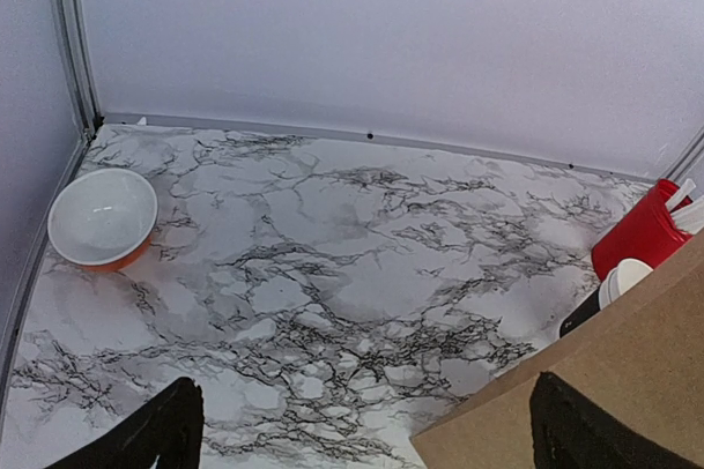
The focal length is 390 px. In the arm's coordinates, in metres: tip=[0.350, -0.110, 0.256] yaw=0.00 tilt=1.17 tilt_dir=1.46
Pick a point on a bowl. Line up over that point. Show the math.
Bowl: at (102, 220)
Going straight down, the gripper lands at: (293, 458)
Gap right in the image ≈ -0.226 m
Gap up in the image ≈ 0.197 m
Image right, in the arm's axes = (cos(yaw), sin(yaw)) = (cos(0.00), sin(0.00)) = (1.000, 0.000)
Image up, in the arm's axes = (-sin(yaw), cos(yaw)) = (0.000, 1.000)
Move = gap right × image right + gap up × image up = -0.226 × (1.000, 0.000) + 0.197 × (0.000, 1.000) = (-0.226, 0.197) m
Target = tip + move = (0.350, -0.110) + (-0.226, 0.197) = (0.124, 0.087) m
Distance to move = √((-0.226)² + 0.197²) = 0.300 m
Lined up before moving (within 0.02 m)? 0.300 ≥ 0.02, so no
